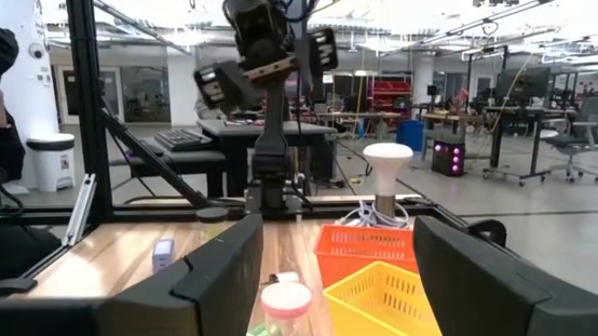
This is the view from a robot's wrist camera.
What is the true 3D distance from point (44, 57) to point (505, 328)? Answer in a sentence. The actual distance between point (44, 57) and point (505, 328) is close to 405 centimeters.
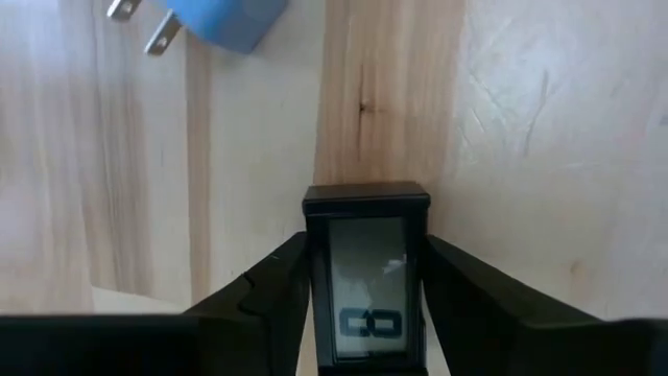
What is the true 3D distance from point (293, 208) to point (69, 160)? Answer in a sentence. The actual distance between point (293, 208) and point (69, 160) is close to 7 centimeters.
